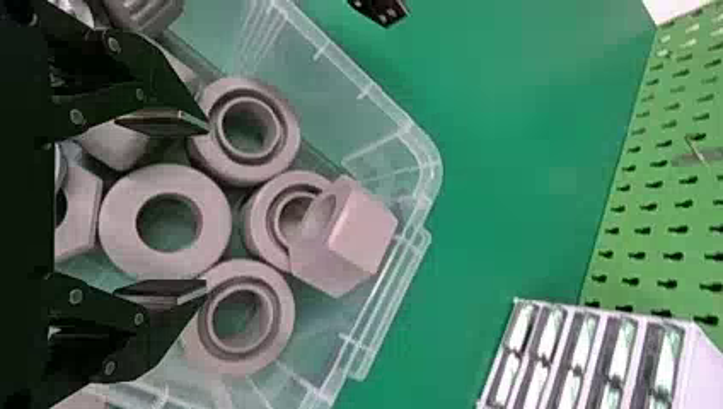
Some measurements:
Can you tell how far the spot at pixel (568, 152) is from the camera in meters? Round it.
0.68
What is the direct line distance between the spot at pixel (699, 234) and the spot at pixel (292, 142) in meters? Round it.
0.63
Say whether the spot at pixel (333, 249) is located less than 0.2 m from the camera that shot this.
no
